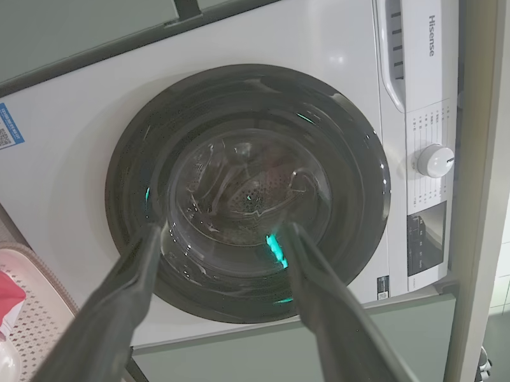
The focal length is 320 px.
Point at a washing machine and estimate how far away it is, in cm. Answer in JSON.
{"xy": [267, 121], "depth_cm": 50.6}
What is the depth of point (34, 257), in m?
0.490
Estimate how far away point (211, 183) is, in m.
0.590
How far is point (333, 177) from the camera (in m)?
0.552
